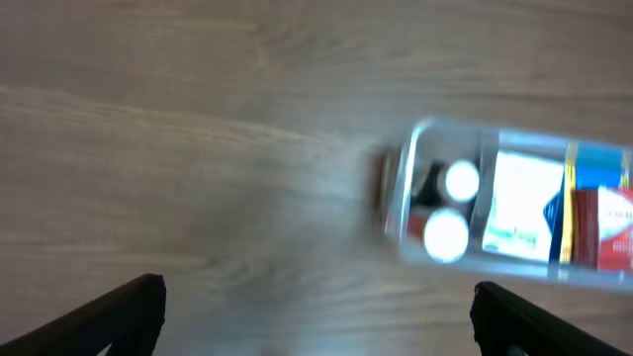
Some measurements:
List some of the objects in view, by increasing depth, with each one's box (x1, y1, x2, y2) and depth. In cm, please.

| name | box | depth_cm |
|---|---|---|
| bottle with white cap | [407, 208, 469, 263] | 24.4 |
| bottle with white cap | [437, 160, 480, 204] | 26.9 |
| clear plastic bin | [381, 119, 633, 292] | 32.3 |
| red box | [597, 188, 633, 271] | 33.0 |

